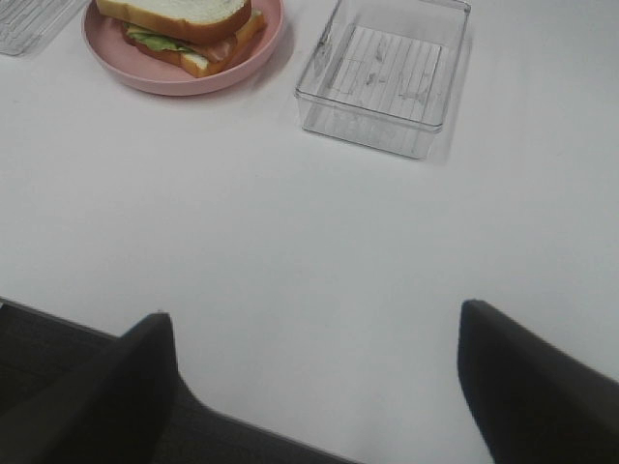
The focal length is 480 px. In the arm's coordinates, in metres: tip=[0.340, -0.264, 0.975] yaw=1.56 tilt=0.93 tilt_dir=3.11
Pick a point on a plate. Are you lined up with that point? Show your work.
Plate: at (136, 70)
Where the gripper would land if lowered straight down: (290, 453)
Gap right in the image ~ -0.157 m
Gap up in the image ~ 0.341 m
Image right, in the arm's axes = (cos(yaw), sin(yaw)) = (cos(1.56), sin(1.56)) = (0.011, 1.000)
Image up, in the arm's axes = (-sin(yaw), cos(yaw)) = (-1.000, 0.011)
Move = gap right * image right + gap up * image up = -0.157 * (0.011, 1.000) + 0.341 * (-1.000, 0.011) = (-0.343, -0.153) m
New position = tip + move = (0.340, -0.264) + (-0.343, -0.153) = (-0.003, -0.417) m
Length of the move = sqrt((-0.343)**2 + (-0.153)**2) = 0.376 m
Lined up (within 0.02 m)? 0.376 >= 0.02, so no
